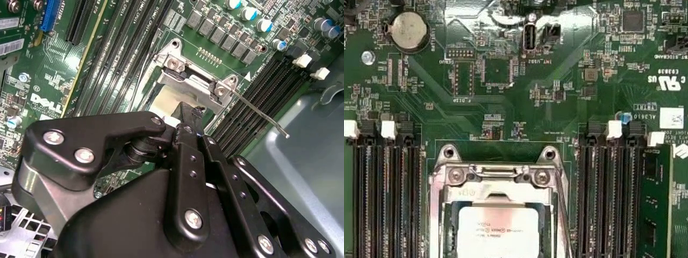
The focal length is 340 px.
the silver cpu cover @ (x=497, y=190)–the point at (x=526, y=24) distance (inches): 3
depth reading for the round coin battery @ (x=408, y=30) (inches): 7
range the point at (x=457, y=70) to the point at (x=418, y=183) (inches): 3
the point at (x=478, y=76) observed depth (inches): 7
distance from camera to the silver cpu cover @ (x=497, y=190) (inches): 7
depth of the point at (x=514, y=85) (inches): 8
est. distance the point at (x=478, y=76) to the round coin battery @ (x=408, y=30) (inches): 2
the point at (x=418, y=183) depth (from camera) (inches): 7
